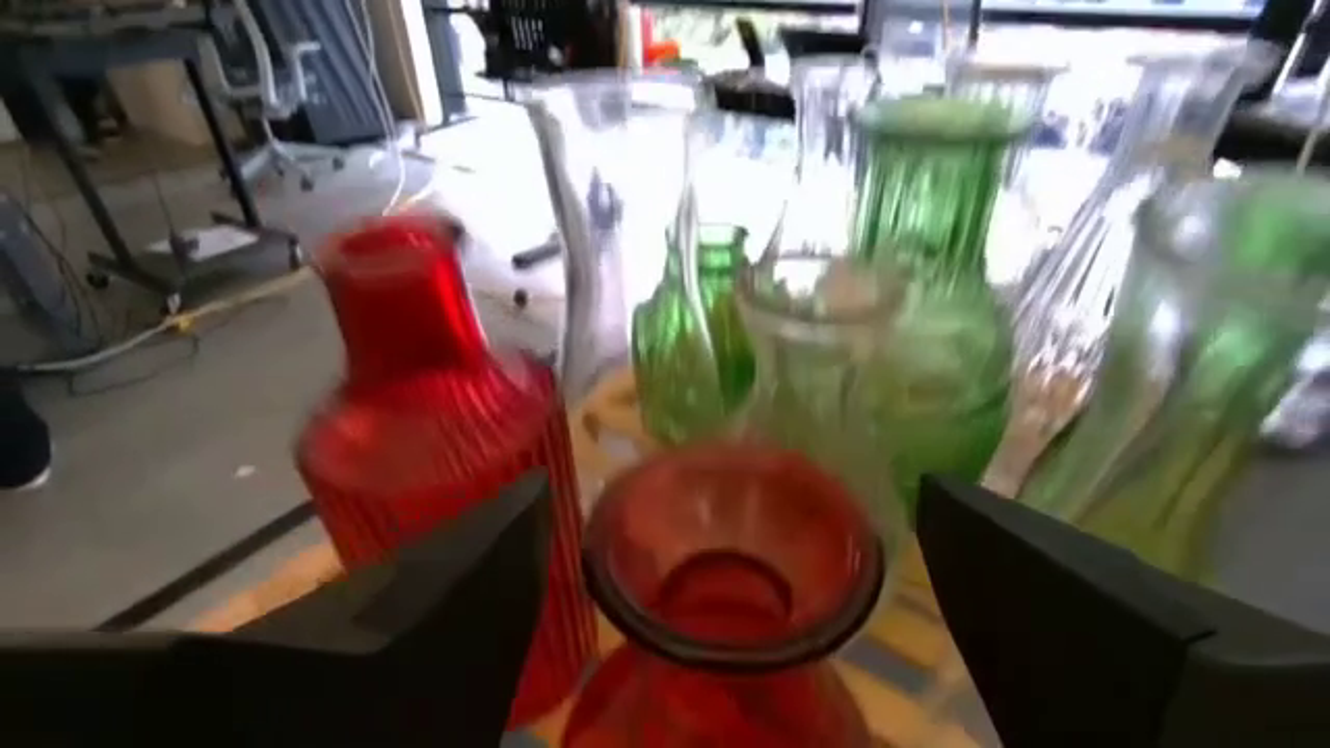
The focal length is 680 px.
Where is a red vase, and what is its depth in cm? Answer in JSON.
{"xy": [441, 418], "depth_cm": 13.7}
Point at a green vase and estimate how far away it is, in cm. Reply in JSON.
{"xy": [940, 142], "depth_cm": 16.7}
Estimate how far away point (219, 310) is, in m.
2.54
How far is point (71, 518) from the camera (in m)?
1.66
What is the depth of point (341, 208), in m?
3.42
